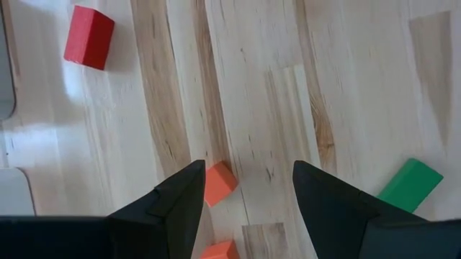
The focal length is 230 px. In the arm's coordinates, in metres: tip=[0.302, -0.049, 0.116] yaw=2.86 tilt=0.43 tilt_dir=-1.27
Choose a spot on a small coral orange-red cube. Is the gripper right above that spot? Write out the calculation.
Small coral orange-red cube: pixel (219, 182)
Going straight down, the gripper lands at: (273, 151)
Offset right in the picture ≈ -0.047 m
Offset up in the picture ≈ -0.027 m
Picture right, in the arm's axes = (cos(yaw), sin(yaw)) = (cos(2.86), sin(2.86)) = (-0.961, 0.278)
Picture up, in the arm's axes = (-sin(yaw), cos(yaw)) = (-0.278, -0.961)
Move = offset right × picture right + offset up × picture up = -0.047 × (-0.961, 0.278) + (-0.027) × (-0.278, -0.961) = (0.053, 0.013) m
Target = tip + move = (0.302, -0.049) + (0.053, 0.013) = (0.355, -0.036) m
Distance to move = √(0.053² + 0.013²) = 0.055 m
Lined up (within 0.02 m)? 0.055 ≥ 0.02, so no
